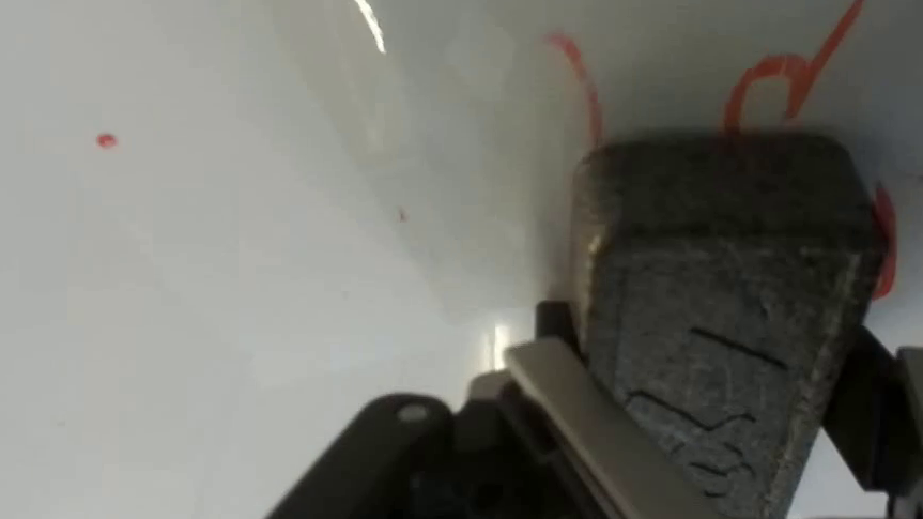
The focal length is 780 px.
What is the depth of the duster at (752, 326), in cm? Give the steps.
True size ≈ 4.8 cm
Edge pixels: (575, 326), (861, 326)
Size in pixels = 861 − 575 = 286 px
Depth = focal length × true size / size in pixels = 780 × 4.8 / 286 = 13.1 cm
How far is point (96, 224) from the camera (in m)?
0.154
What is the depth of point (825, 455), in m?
0.202
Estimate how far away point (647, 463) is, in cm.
9.4
